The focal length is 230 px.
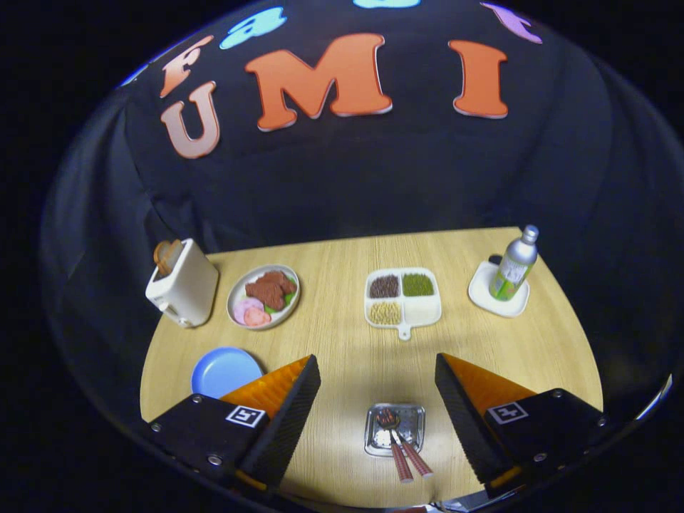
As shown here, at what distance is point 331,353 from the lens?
16.22 inches

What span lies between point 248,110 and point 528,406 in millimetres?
756

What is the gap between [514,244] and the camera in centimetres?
32.2

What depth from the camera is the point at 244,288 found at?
0.600 m

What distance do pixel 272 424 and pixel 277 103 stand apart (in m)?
0.669

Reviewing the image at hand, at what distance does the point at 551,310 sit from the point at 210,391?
2.511 ft

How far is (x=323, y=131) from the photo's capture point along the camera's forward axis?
51.4 centimetres

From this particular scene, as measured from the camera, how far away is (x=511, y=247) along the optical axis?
32.4 cm

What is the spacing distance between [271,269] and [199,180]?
49.8 centimetres

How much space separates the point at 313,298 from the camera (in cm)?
53.7

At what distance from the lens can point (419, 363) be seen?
0.351 metres

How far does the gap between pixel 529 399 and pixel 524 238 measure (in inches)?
14.02

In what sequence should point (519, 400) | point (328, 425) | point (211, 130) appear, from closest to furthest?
point (519, 400) < point (328, 425) < point (211, 130)

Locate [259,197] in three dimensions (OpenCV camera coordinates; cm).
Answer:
(-27.6, -22.1, 71.7)

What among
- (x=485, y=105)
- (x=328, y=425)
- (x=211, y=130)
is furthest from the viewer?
(x=211, y=130)

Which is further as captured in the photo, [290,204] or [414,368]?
[290,204]

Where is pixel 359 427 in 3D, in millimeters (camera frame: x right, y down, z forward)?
(14, 316, 280)

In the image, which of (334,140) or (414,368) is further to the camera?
(334,140)

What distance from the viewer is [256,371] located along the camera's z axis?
39.0 cm

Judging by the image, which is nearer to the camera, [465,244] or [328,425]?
[328,425]

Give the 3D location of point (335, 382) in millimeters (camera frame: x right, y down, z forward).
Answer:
(-20, 256, 361)

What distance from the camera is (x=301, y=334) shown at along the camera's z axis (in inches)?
18.13

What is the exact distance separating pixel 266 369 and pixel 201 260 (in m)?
0.401
